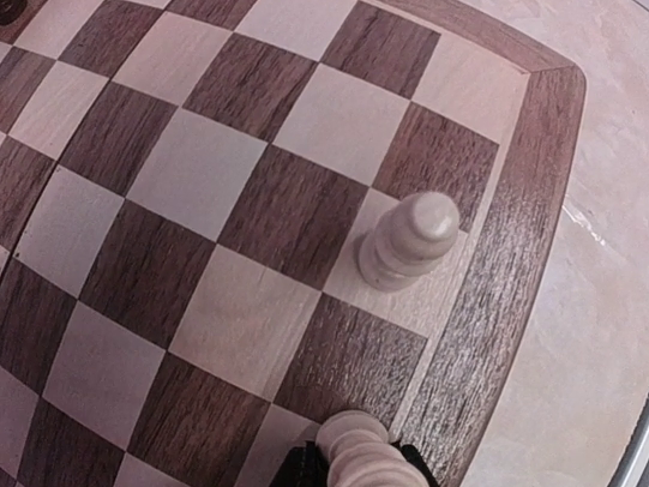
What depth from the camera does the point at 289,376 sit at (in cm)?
10.1

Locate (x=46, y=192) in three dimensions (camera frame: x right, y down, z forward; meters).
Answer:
(-0.083, -0.016, 0.108)

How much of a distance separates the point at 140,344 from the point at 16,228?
0.182 ft

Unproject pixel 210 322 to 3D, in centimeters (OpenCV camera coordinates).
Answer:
(-2.9, 2.0, 10.3)

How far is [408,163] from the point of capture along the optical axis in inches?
4.50

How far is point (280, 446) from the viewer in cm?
9.7

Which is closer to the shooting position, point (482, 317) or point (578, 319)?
point (482, 317)

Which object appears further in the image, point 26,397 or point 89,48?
point 89,48

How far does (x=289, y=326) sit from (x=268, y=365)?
11mm

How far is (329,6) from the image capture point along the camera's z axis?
12.5 centimetres

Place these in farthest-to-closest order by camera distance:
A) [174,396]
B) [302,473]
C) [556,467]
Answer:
[556,467] → [174,396] → [302,473]

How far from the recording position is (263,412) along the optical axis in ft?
0.324

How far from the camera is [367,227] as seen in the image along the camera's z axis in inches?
4.33

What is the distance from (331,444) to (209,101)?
0.318ft

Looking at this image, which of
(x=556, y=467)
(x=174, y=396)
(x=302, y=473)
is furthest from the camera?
(x=556, y=467)

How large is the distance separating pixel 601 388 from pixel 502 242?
7.5 cm

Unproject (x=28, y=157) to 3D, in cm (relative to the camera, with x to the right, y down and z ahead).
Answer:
(-9.4, -2.7, 11.0)

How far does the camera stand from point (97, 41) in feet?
0.393

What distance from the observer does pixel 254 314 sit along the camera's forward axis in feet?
0.340

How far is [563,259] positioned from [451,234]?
0.092 m

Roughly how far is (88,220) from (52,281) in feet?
0.067

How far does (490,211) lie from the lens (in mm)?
113

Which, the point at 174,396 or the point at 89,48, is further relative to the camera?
the point at 89,48
